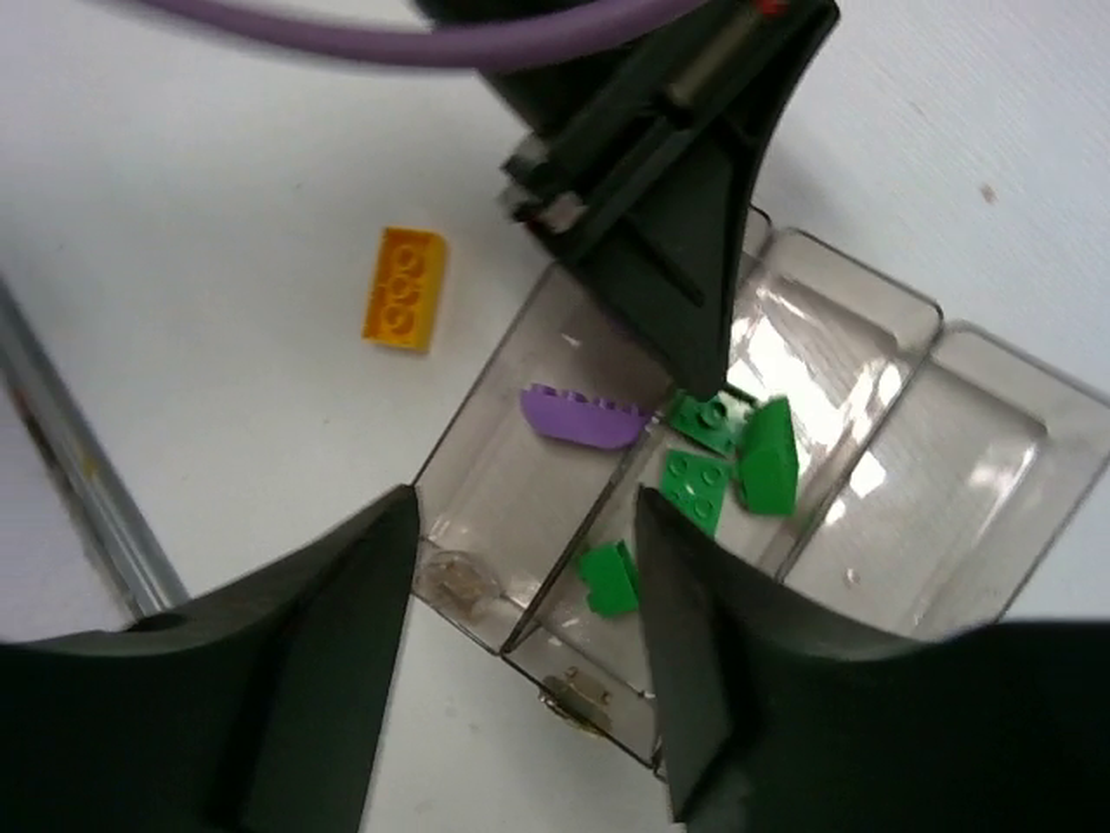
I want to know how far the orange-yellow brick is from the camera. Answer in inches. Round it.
15 inches.
